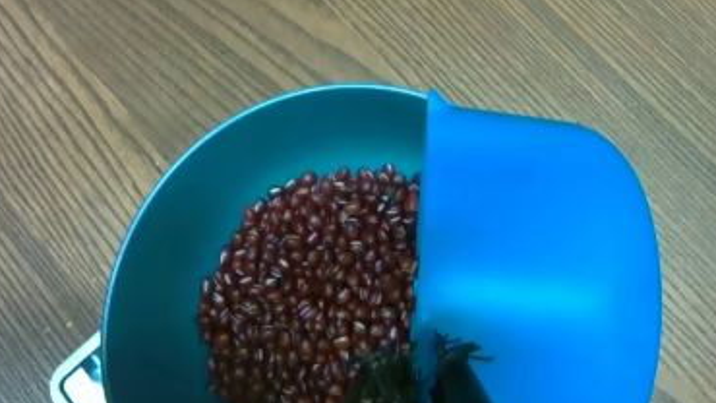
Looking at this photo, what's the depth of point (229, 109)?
34.0 centimeters.
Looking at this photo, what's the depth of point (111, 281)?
22.5 centimeters.
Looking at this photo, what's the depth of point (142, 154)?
33.9 centimeters.
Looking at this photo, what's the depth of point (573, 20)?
33.5 centimeters.
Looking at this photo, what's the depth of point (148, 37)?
34.9 centimeters.
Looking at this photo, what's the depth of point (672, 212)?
31.5 centimeters.
